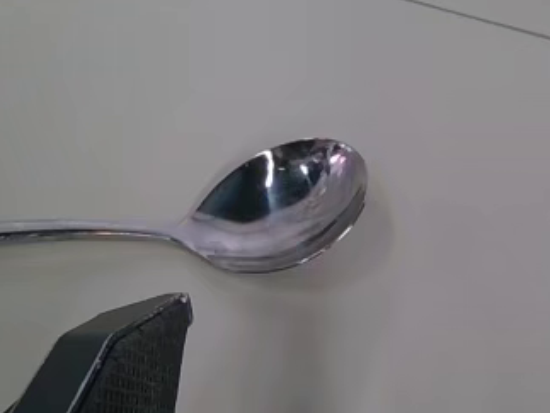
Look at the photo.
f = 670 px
closer: the spot at pixel 300,400 or the spot at pixel 281,172:
spot at pixel 300,400
lens-to-spot at pixel 263,230 distance (cm):
16.6
farther one between the spot at pixel 293,289 and the spot at pixel 109,403:
spot at pixel 293,289
